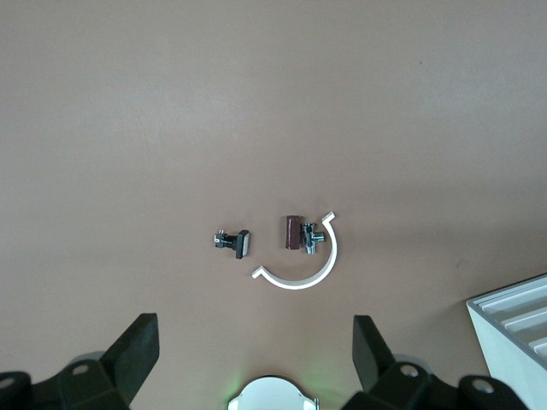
As for point 289,221 and point 349,393, the farther away is point 349,393.
A straight line from point 102,271 to point 527,120 would be 0.86 meters long.
Straight-line distance, point 289,221 to point 151,177: 0.28 meters.
The z-distance from the camera to point 527,120 is 0.58 meters.
